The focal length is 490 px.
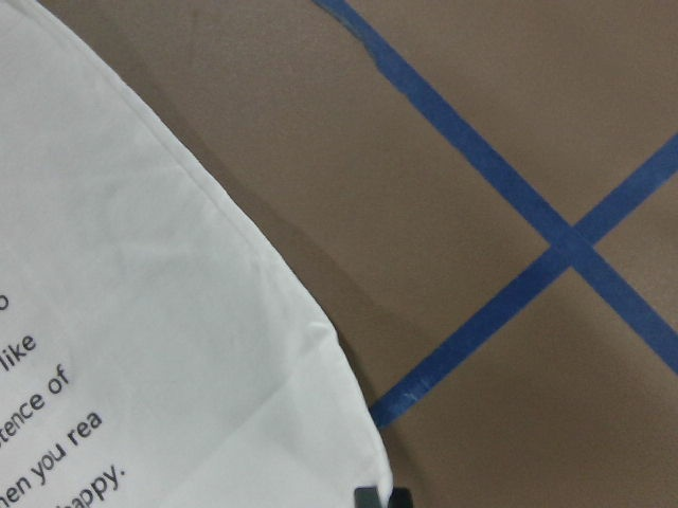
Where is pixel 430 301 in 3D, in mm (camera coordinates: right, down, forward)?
(35, 19, 189)

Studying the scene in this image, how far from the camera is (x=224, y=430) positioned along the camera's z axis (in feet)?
0.65

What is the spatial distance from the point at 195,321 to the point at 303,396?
0.184 feet

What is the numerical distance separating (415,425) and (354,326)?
0.146 ft

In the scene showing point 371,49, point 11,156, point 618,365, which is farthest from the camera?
point 11,156

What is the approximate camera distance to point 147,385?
0.20m

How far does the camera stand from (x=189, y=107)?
209 mm

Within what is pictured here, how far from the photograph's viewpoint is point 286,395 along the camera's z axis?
0.610 feet

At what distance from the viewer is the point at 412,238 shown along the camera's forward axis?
0.628 feet

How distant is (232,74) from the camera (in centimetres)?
20.7

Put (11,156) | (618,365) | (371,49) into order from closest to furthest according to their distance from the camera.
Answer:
(618,365) → (371,49) → (11,156)

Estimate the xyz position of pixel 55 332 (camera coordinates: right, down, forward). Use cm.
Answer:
(-12.3, 3.5, 21.1)

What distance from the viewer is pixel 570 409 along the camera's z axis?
0.18 m

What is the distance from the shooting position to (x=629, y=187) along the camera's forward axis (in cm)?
17.9

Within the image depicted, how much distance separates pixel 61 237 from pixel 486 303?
181 millimetres

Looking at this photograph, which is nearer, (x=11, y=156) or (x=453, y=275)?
(x=453, y=275)

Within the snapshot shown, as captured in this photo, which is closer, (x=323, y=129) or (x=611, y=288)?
(x=611, y=288)

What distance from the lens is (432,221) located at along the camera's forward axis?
190 mm

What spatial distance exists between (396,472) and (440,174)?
0.383ft

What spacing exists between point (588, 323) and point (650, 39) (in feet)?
0.35

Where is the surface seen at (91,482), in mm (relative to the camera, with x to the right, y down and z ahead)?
(-104, 96, 203)

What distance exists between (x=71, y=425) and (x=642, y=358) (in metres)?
0.23
